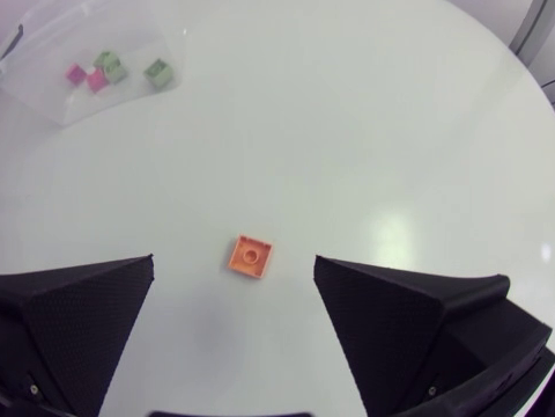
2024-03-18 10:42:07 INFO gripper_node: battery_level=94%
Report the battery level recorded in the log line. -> 94%
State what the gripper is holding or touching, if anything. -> The gripper is open and isn't holding or touching anything.
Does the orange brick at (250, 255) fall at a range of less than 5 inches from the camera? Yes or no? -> no
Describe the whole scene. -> Two dark gripper fingers reach over a smooth white table with a curved edge. A small orange square block with a round feature in its centre lies between them. In the upper left, a translucent container holds a few pink and green blocks.
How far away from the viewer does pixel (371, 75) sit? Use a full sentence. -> The camera's distance to pixel (371, 75) comes out to 12.2 inches.
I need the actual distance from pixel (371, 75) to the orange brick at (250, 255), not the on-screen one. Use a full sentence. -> The 3D distance between pixel (371, 75) and the orange brick at (250, 255) comes to 11.0 inches.
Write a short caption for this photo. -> Gripper above a small block on a white table
